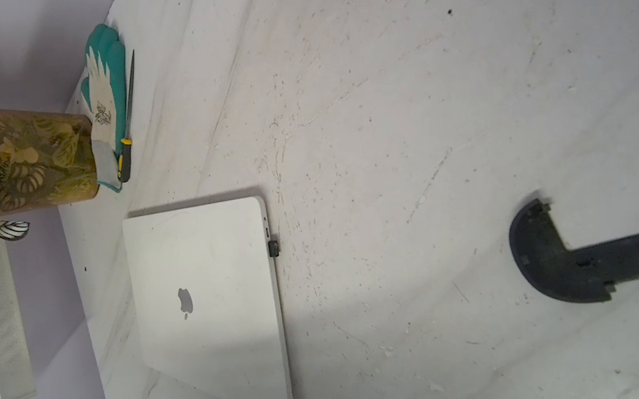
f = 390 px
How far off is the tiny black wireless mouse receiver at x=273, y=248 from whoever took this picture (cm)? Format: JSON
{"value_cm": 36.6}

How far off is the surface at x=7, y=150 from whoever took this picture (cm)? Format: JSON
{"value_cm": 47.3}

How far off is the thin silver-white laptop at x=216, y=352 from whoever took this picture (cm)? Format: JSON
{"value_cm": 42.7}

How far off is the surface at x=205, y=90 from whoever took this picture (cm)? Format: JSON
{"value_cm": 41.0}

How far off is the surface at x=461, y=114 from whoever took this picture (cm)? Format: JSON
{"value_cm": 27.0}

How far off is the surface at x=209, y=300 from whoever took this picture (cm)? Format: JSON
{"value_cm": 42.5}

